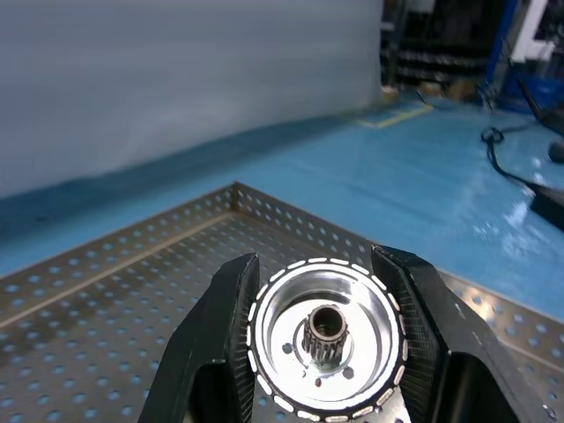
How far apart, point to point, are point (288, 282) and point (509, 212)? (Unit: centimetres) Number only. 46.0
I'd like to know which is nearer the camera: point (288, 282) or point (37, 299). point (288, 282)
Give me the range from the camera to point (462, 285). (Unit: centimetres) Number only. 26.4
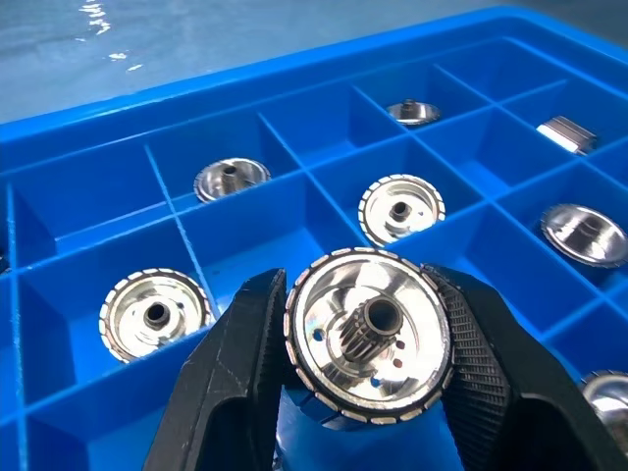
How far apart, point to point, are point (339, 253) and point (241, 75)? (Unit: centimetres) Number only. 12.0
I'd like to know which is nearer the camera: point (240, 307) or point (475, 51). point (240, 307)
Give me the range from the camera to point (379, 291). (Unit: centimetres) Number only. 9.0
